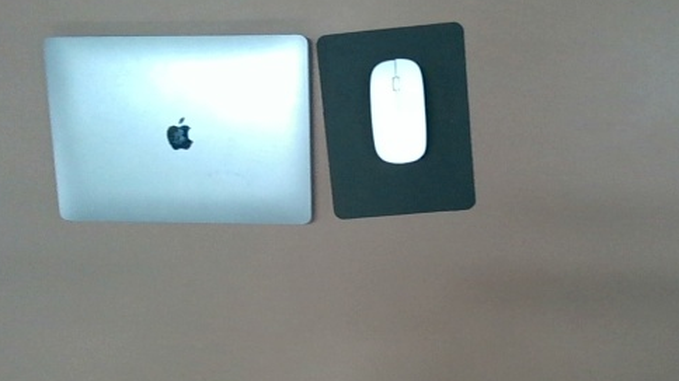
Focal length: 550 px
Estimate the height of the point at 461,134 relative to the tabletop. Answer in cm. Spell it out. zero centimetres
